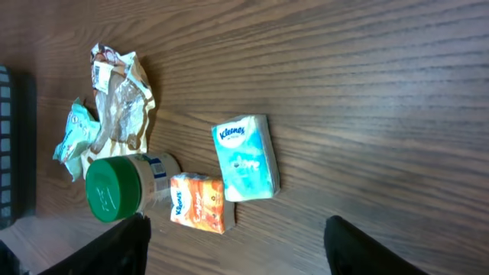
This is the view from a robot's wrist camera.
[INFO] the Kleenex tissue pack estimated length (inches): 2.9
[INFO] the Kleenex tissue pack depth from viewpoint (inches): 8.7
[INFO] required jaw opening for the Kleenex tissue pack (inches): 2.0
